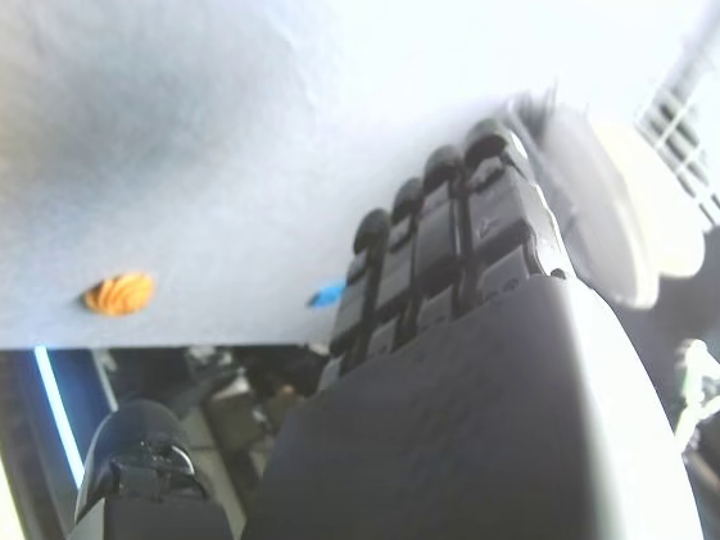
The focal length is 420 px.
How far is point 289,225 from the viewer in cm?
34.0

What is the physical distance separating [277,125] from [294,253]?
167mm

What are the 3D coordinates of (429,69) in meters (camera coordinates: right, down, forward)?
(0.041, -0.119, 0.256)

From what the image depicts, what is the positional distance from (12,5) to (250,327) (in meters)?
0.41

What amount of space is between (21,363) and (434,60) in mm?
584

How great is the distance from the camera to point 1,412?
476mm

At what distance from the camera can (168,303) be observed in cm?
35.7

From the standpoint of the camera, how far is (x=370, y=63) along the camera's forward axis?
0.752 ft

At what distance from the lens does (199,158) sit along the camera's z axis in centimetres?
23.0

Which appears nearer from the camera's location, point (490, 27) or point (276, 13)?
point (276, 13)

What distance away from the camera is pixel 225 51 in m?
0.18

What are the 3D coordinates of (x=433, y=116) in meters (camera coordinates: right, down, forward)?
(0.051, -0.107, 0.298)

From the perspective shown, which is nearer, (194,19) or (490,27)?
(194,19)

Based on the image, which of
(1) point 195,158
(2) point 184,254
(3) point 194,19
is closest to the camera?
(3) point 194,19

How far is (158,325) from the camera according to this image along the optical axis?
0.38 m

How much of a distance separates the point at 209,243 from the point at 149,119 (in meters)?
0.12

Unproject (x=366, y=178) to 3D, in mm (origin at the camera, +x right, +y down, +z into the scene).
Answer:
(5, -71, 333)

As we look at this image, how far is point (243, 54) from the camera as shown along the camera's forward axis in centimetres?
18.8

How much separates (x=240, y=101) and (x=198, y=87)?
23 mm

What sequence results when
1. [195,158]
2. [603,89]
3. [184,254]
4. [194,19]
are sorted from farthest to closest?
[603,89] > [184,254] > [195,158] > [194,19]

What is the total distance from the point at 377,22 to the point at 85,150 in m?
0.15

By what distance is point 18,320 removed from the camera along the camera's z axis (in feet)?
0.89

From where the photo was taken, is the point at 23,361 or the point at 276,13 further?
the point at 23,361
